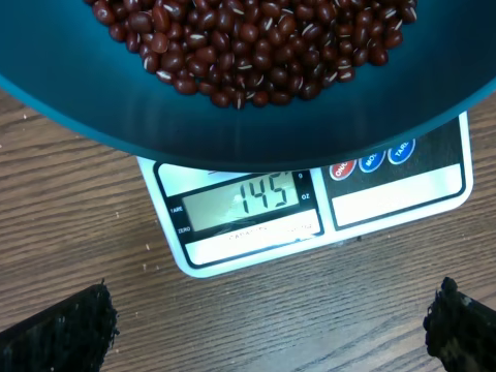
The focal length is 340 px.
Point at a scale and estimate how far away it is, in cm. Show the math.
Pixel: (308, 207)
Edges: (159, 219), (473, 175)
Size in the image = sqrt((473 - 159)^2 + (219 - 175)^2) = 317 px
Real size: about 15.4 cm
Depth = focal length * real size / size in the image = 340 * 15.4 / 317 = 16.5 cm
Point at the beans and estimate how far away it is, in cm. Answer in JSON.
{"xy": [256, 41], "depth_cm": 11.8}
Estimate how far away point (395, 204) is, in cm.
16.5
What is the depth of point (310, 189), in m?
0.160
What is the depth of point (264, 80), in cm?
12.2
